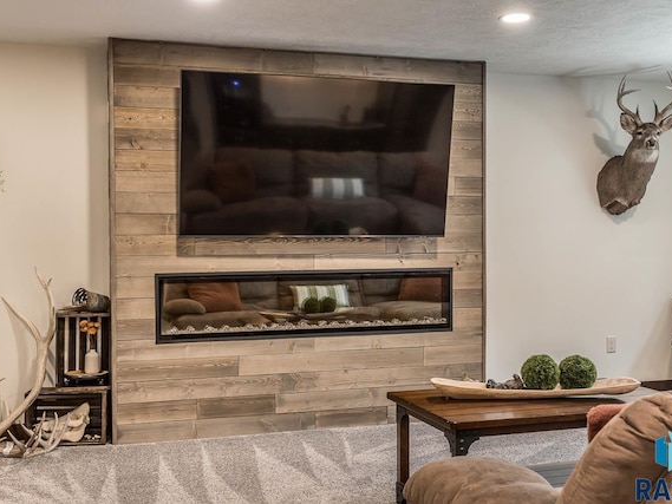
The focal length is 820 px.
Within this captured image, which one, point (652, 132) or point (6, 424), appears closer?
point (6, 424)

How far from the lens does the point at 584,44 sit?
4.87 metres

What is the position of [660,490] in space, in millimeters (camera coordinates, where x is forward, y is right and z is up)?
(1743, 692, -508)

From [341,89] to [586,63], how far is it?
1708 millimetres

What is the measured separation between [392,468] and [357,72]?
2.42m

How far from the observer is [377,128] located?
16.6 ft

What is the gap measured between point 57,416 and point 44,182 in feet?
4.55

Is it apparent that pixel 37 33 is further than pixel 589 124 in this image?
No

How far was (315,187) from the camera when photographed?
5.00 m

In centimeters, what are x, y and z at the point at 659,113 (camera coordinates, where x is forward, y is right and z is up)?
(568, 225, 96)

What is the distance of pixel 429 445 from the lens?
15.3 ft

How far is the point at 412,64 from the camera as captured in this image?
5.25 metres

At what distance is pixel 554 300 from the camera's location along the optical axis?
233 inches

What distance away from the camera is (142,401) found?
477 cm

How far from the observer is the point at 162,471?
4181 mm

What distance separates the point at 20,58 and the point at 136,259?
4.55 feet

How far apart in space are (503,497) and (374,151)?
3151 mm

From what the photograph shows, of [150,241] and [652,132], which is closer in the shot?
[150,241]

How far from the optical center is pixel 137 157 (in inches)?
186

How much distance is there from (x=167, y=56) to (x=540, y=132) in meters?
2.70

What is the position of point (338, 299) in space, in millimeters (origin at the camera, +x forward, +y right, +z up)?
(5196, 15, -301)
